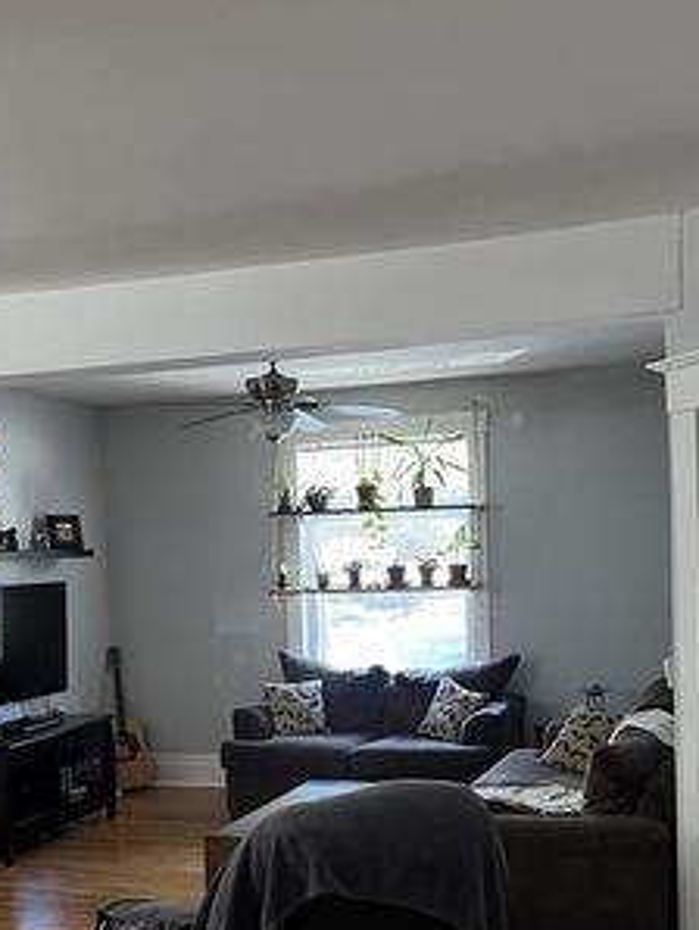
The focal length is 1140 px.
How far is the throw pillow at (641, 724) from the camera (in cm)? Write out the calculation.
Edge pixels: (610, 735), (675, 740)
True size: about 26.3 cm
Size in pixels = sqrt((675 - 610)^2 + (740 - 735)^2) = 65 px
Depth = focal length * true size / size in pixels = 1140 * 26.3 / 65 = 461.3 cm
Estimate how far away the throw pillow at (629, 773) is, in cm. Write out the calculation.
Edge pixels: (588, 773), (672, 772)
True size: about 29.1 cm
Size in pixels = sqrt((672 - 588)^2 + (773 - 772)^2) = 84 px
Depth = focal length * true size / size in pixels = 1140 * 29.1 / 84 = 394.9 cm
